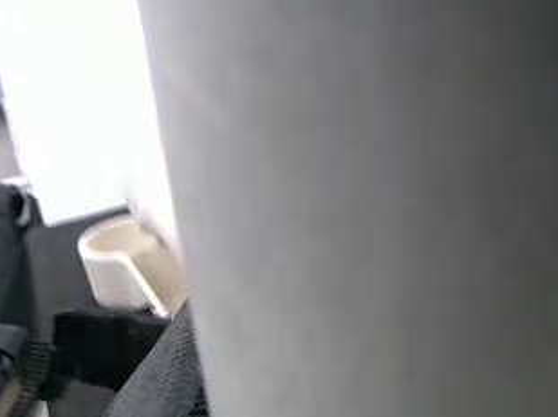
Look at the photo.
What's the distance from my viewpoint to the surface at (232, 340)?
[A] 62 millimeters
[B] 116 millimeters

A

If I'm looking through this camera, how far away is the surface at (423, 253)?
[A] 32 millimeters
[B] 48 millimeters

B

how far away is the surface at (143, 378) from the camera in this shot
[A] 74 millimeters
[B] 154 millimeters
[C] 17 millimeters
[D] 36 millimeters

A

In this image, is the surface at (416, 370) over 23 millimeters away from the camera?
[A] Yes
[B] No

A

